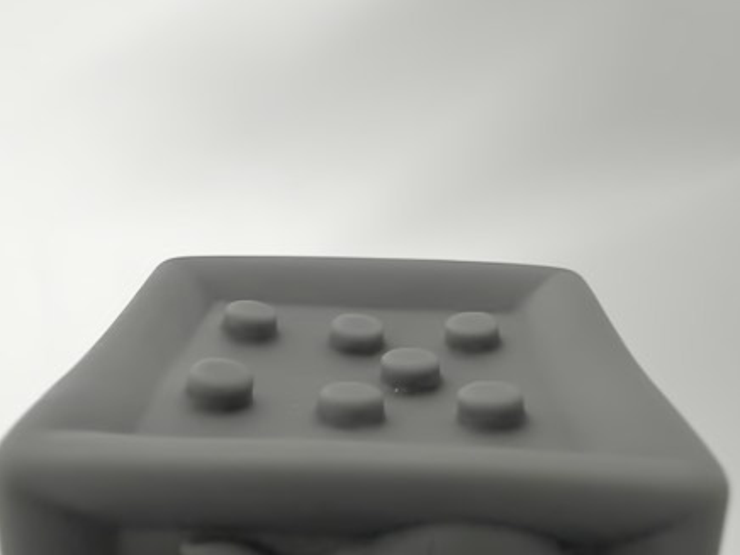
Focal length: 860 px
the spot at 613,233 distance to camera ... 25.0cm
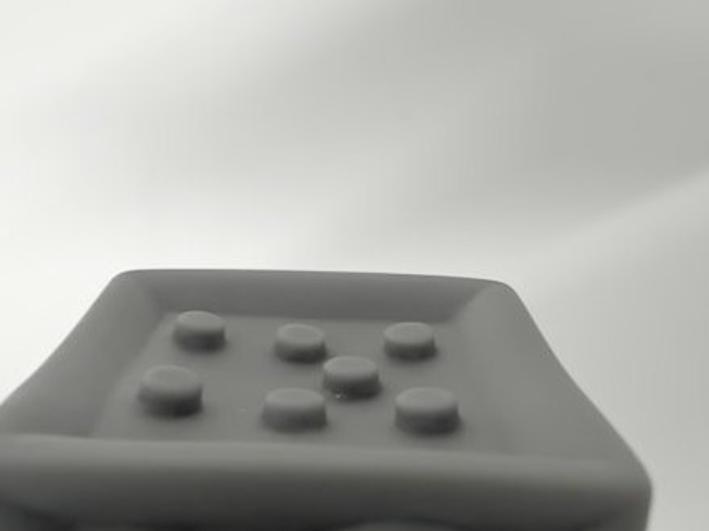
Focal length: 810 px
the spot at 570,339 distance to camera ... 25.8cm
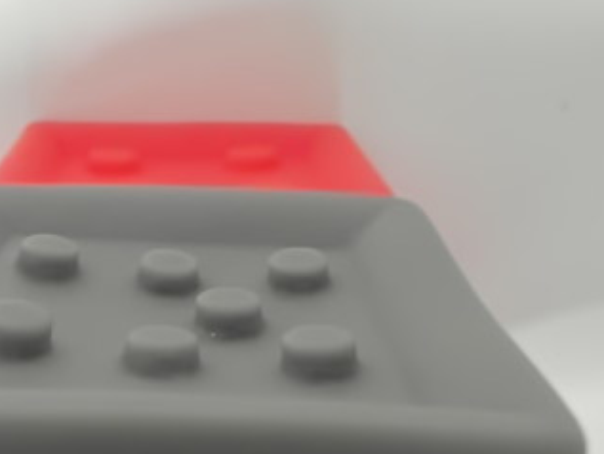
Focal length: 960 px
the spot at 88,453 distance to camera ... 6.7cm
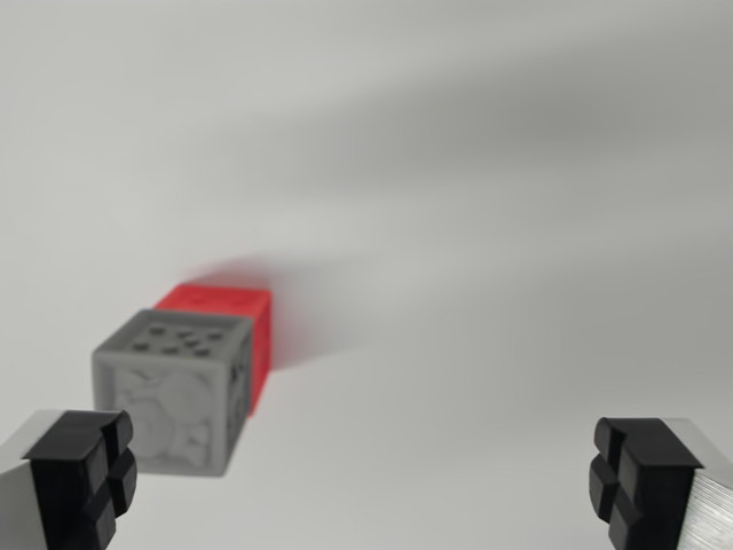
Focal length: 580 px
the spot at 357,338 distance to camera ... 34.4cm
